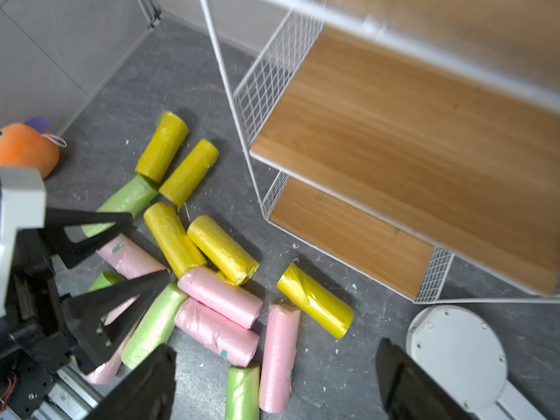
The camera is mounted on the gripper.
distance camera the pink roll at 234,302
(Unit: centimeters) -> 42.2
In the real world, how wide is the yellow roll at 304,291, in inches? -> 1.8
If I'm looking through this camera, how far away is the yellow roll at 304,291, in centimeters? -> 41.6
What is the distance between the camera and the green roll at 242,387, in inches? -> 15.3
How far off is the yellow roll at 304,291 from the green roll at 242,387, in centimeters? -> 16.1
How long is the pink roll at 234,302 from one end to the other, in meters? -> 0.138
